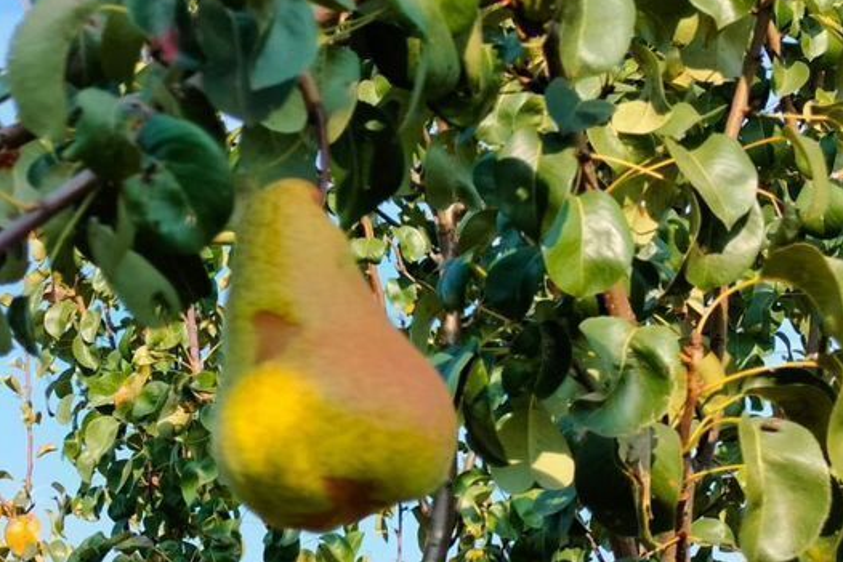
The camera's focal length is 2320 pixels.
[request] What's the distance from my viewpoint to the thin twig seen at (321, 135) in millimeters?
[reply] Its depth is about 830 millimetres.
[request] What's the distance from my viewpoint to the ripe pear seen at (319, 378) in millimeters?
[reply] Its depth is about 795 millimetres.
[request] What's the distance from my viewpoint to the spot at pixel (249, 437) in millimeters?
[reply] Its depth is about 797 millimetres.
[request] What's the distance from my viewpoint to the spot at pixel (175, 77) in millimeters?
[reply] Its depth is about 806 millimetres.
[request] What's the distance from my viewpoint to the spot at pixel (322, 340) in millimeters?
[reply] Its depth is about 806 millimetres.
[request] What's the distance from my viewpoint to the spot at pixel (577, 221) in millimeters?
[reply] Its depth is about 959 millimetres.
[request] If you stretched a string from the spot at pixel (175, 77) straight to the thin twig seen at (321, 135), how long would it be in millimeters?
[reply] The distance is about 59 millimetres.
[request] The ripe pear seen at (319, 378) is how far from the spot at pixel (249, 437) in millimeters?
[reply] Somewhere around 32 millimetres.
